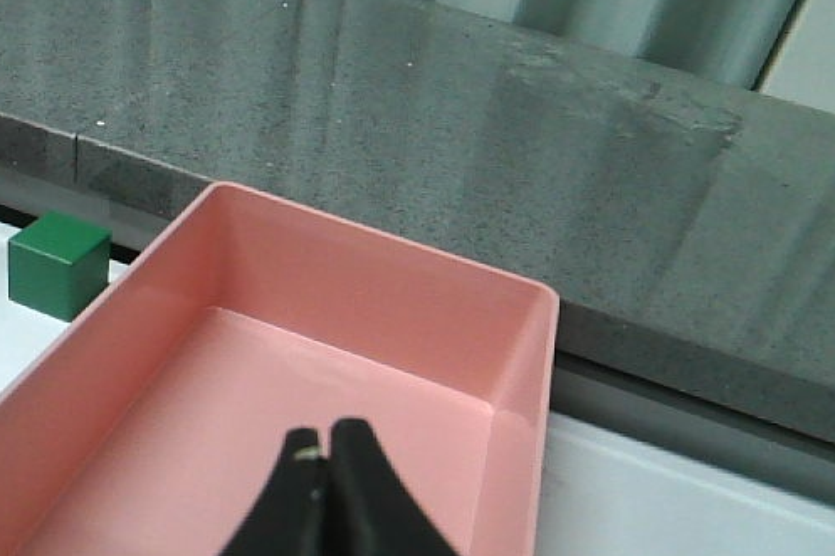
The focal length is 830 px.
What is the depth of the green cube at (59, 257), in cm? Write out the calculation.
Actual span ≈ 6.8 cm
Endpoints: (41, 312), (72, 218)
Apparent span = √((72 − 41)² + (312 − 218)²) = 99 px
Depth = focal length × actual span ÷ apparent span = 830 × 6.8 ÷ 99 = 57.0 cm
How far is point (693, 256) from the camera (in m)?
0.631
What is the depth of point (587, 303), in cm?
54.0
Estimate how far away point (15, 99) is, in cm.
61.1
